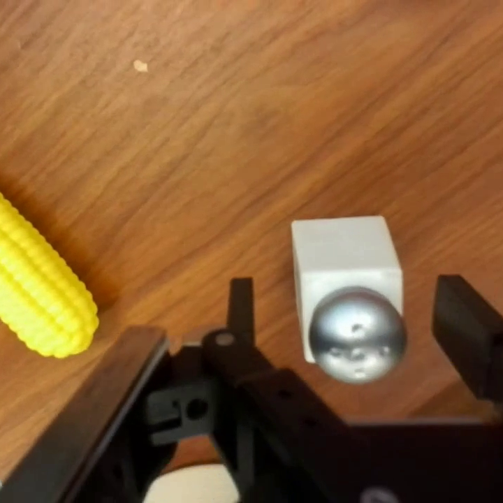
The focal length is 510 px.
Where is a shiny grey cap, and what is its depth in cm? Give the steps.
Position in the image: (357, 327)
Edges: (321, 300), (390, 370)
Size in the image = √((390 - 321)² + (370 - 300)²) = 98 px
True size ≈ 2.6 cm
Distance from the camera = focal length · true size / size in the image = 510 · 2.6 / 98 = 13.5 cm
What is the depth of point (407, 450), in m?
0.087
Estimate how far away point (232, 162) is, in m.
0.198
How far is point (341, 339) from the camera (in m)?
0.137
